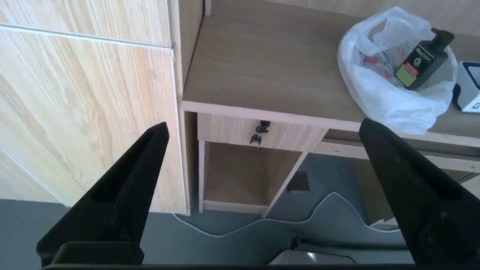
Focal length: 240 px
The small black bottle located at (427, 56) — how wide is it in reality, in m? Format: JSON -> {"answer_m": 0.069}
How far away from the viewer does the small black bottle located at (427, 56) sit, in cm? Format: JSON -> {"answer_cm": 54.7}
